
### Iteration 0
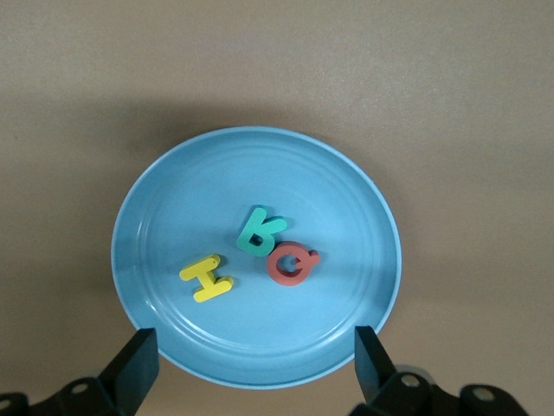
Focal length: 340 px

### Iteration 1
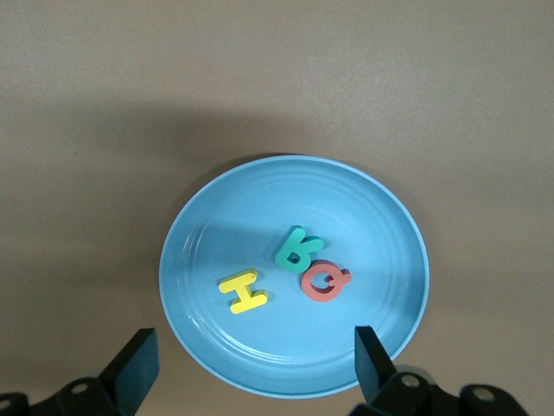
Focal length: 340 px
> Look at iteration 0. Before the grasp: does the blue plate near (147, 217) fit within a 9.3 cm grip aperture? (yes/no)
no
